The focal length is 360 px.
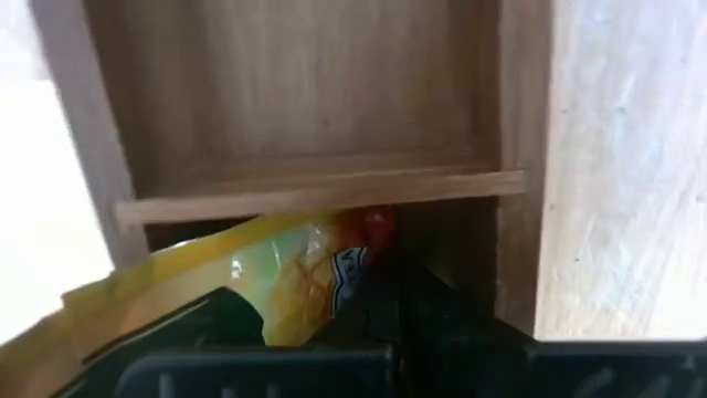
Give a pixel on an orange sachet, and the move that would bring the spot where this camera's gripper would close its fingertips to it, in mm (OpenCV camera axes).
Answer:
(282,278), offset (-28, -1, -25)

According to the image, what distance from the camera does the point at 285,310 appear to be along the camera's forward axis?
0.273ft

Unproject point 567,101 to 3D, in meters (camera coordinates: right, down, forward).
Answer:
(0.058, -0.028, 0.098)

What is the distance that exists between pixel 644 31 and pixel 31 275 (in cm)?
19.7

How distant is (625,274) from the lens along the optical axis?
4.56 inches

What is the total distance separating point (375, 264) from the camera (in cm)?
9.7

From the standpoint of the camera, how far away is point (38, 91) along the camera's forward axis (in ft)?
0.321

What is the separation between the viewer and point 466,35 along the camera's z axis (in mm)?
101

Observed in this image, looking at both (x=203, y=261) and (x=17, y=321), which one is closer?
(x=203, y=261)

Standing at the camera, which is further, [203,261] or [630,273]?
[630,273]

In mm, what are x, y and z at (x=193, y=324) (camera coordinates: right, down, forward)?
(-31, 24, 69)

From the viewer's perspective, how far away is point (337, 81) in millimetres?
103

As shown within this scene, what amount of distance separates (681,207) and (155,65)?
0.160m

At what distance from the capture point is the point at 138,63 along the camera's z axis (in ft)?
0.308

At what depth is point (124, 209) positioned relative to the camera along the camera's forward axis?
80 millimetres

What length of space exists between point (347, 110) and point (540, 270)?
80 millimetres

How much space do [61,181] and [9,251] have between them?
3.2cm

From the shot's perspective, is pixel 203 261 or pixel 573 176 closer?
pixel 203 261
